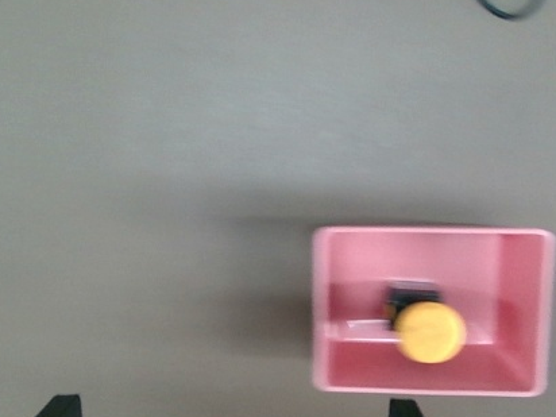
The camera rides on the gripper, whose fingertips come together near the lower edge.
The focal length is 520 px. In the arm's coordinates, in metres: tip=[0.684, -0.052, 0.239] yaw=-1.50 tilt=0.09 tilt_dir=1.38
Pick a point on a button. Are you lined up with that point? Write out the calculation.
Button: at (429, 331)
Going straight down, the gripper lands at: (284, 269)
Error right in the image ≈ 0.095 m
Error up in the image ≈ -0.025 m
Image right, in the arm's axes = (cos(yaw), sin(yaw)) = (cos(-1.50), sin(-1.50)) = (0.071, -0.997)
Image up, in the arm's axes = (-sin(yaw), cos(yaw)) = (0.997, 0.071)
Move = error right · image right + error up · image up = 0.095 · (0.071, -0.997) + (-0.025) · (0.997, 0.071) = (-0.018, -0.096) m
New position = tip + move = (0.684, -0.052) + (-0.018, -0.096) = (0.666, -0.148) m
Distance to move = √((-0.018)² + (-0.096)²) = 0.098 m
Lined up (within 0.02 m)? 0.098 ≥ 0.02, so no
